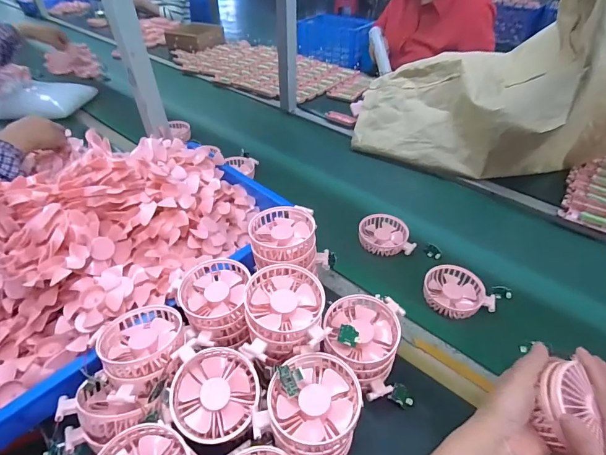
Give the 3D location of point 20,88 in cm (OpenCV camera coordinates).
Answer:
(-84.8, -41.9, 106.3)

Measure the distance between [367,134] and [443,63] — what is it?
257 millimetres

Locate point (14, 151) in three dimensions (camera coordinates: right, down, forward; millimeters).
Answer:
(-581, -154, 713)

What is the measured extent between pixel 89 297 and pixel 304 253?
287mm

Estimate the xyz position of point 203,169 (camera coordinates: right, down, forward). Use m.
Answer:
(-0.183, -0.106, 0.651)

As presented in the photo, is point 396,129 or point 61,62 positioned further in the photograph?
point 61,62

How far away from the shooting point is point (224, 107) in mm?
1117

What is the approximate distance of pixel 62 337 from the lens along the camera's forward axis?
46.8cm

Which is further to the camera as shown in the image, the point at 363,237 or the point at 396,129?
the point at 396,129

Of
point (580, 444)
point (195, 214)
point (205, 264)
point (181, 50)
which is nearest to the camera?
point (580, 444)

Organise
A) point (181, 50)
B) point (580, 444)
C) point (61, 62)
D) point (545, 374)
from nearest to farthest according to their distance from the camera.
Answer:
1. point (580, 444)
2. point (545, 374)
3. point (61, 62)
4. point (181, 50)

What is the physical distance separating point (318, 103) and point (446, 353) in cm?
86.5

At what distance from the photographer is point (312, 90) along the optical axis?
1186mm

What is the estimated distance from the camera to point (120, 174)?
1.727 ft

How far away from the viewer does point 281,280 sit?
1.416 ft

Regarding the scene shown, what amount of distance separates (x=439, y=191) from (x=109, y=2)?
2.384 feet

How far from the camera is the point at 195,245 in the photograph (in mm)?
554

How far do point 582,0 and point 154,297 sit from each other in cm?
88.0

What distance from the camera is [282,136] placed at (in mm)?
1006

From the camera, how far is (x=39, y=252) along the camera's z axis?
479 millimetres

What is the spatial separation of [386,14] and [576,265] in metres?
1.17

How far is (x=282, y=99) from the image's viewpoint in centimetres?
108.3

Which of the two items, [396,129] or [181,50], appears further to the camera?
[181,50]
